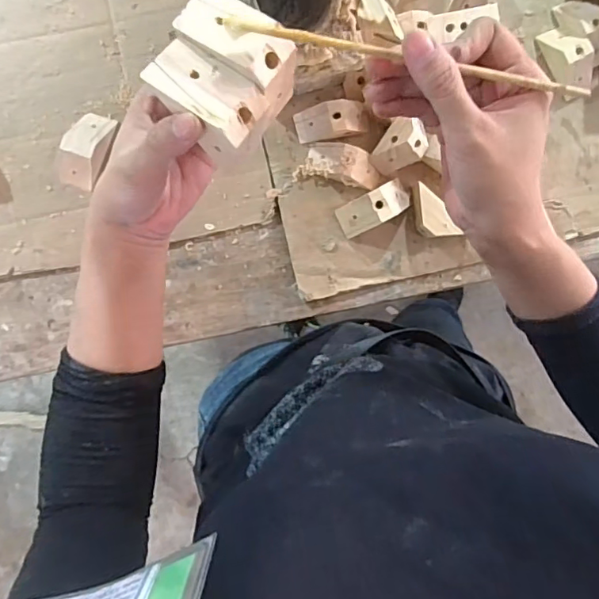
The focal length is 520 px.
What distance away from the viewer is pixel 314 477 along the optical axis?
9.90 inches

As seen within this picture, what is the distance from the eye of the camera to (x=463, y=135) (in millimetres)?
257

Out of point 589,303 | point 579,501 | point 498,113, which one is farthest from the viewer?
point 589,303

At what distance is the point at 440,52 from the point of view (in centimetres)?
24.0

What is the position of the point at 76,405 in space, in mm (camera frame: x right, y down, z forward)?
(-152, 69, 376)

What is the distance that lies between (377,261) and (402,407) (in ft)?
0.901

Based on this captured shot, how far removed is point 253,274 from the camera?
1.943ft

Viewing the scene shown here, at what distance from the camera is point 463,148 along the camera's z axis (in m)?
0.261

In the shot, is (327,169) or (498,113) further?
(327,169)

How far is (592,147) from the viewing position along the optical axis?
0.588 meters

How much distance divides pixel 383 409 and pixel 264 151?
352mm

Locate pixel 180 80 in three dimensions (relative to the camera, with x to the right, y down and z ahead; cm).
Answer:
(-6.3, -11.8, 26.3)

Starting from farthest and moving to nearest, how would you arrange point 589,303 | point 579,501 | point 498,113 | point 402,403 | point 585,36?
point 585,36 > point 402,403 > point 589,303 > point 498,113 > point 579,501

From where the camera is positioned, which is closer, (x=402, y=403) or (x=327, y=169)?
(x=402, y=403)

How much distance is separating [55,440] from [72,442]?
15mm

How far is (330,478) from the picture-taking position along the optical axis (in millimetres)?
250

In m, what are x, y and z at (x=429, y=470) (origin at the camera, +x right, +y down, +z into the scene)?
(0.060, 0.076, 0.255)

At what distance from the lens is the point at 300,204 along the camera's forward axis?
0.581 meters

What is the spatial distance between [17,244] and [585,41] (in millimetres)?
677

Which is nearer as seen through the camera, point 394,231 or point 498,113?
point 498,113

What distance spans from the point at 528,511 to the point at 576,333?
133mm

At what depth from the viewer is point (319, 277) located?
23.09 inches

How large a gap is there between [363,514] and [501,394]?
323 mm
